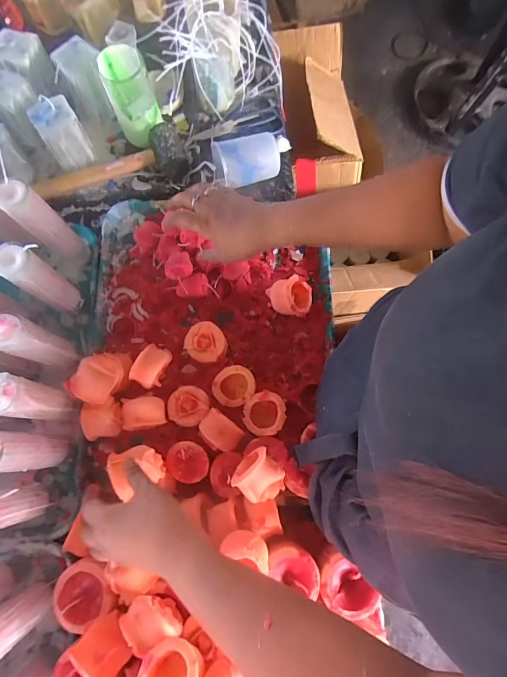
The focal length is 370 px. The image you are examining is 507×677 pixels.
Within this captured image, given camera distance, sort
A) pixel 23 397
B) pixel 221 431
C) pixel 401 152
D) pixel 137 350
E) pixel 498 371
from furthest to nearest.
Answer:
pixel 401 152
pixel 137 350
pixel 221 431
pixel 23 397
pixel 498 371

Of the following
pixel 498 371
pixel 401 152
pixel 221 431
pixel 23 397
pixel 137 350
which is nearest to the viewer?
pixel 498 371

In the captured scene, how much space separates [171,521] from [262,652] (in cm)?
12.2

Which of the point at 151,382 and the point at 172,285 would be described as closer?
the point at 151,382

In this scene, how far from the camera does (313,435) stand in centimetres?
46.9

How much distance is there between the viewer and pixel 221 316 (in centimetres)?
55.0

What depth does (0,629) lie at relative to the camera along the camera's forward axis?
0.35 m

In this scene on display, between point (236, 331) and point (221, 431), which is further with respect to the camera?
point (236, 331)

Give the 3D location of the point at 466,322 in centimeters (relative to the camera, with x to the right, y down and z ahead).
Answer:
(10.6, -0.8, 18.3)

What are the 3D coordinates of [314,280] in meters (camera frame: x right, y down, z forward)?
(0.095, -0.091, 0.580)

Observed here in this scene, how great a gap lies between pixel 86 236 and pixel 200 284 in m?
0.21

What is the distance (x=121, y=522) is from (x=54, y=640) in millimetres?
264

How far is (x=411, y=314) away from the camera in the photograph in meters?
0.22

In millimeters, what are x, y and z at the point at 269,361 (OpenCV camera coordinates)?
(23, 33, 539)

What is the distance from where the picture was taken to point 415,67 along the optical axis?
1.59m

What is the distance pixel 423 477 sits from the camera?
0.18m

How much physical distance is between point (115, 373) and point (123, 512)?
0.590 feet

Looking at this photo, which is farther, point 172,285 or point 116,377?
point 172,285

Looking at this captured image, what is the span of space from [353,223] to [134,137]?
426mm

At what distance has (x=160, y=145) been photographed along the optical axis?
568mm

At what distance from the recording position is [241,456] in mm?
464

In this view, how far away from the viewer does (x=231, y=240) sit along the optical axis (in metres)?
0.43

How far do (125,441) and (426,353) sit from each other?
441 mm
